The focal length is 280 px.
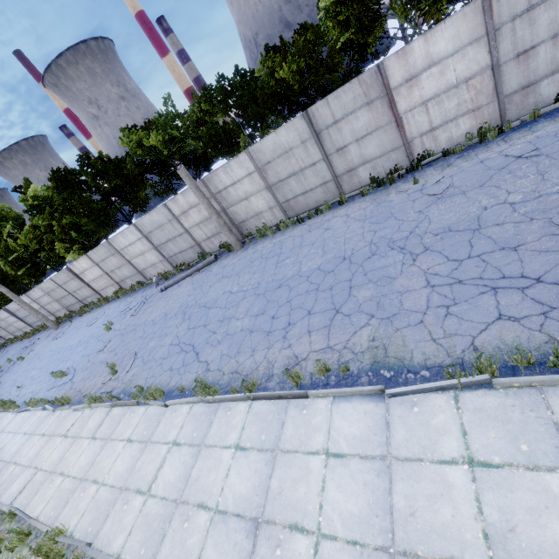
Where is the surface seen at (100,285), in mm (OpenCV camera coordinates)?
(-13979, 444, 21875)

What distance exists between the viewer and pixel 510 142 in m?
8.50

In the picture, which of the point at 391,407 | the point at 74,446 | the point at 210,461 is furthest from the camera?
the point at 74,446

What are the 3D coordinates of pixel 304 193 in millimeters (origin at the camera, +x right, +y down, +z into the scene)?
(1138, -3934, 12781)

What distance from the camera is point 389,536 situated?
344cm

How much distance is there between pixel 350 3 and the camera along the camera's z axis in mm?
10461

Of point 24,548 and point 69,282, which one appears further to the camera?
point 69,282

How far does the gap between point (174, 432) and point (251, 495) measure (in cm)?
302

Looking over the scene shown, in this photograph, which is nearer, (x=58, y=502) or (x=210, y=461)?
(x=210, y=461)

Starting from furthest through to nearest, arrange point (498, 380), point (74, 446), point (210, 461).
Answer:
1. point (74, 446)
2. point (210, 461)
3. point (498, 380)

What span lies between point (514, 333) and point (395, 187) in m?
7.37

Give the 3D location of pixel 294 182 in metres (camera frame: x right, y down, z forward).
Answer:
(0.69, -4.34, 12.57)

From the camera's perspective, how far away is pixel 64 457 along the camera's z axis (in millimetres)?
8703

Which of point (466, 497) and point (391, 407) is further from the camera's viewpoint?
point (391, 407)

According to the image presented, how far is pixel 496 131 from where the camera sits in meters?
9.12

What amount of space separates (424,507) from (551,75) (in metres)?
12.1

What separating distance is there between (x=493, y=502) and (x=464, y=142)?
10.6 m

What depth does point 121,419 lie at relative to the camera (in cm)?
855

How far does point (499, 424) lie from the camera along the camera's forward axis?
368 cm

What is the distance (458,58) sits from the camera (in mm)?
8719

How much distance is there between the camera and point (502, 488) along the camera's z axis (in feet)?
10.6

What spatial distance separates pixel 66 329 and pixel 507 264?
27992mm

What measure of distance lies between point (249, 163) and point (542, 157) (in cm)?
993
